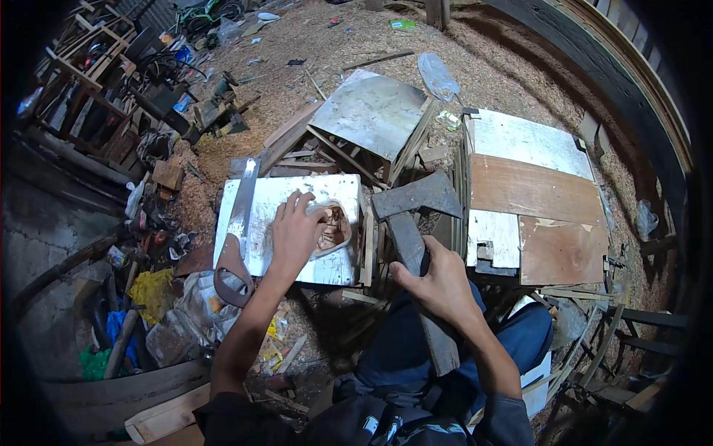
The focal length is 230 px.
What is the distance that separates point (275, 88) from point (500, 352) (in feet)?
4.538

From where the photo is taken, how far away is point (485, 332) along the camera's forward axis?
23.1cm

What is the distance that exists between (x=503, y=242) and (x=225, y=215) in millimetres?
594

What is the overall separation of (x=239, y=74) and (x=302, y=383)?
1779 millimetres

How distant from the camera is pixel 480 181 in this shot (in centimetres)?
38.4

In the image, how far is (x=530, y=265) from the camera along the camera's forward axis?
314 mm

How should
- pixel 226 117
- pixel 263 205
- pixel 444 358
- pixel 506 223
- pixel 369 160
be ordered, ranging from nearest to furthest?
1. pixel 444 358
2. pixel 506 223
3. pixel 263 205
4. pixel 369 160
5. pixel 226 117

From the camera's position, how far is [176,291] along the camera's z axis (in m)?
0.757

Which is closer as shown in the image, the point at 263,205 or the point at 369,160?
the point at 263,205

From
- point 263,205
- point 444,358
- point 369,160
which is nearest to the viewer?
point 444,358

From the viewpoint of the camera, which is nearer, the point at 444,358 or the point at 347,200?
the point at 444,358

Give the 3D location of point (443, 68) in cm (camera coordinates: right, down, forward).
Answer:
(45.3, -75.7, 86.4)

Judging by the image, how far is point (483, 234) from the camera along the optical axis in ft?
1.168

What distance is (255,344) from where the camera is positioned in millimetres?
314

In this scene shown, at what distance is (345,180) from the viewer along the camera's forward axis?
47.3 centimetres

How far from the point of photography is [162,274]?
2.558ft

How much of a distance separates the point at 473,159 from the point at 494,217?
126 mm

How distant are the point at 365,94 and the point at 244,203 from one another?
533mm

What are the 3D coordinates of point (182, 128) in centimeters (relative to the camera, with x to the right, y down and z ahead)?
(-74.1, -41.9, 74.1)

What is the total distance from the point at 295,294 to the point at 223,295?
1.203 ft

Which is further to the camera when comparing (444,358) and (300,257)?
(300,257)

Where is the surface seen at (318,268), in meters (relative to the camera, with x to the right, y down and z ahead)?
(-0.063, 0.088, 0.441)

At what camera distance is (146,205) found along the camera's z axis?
0.888m
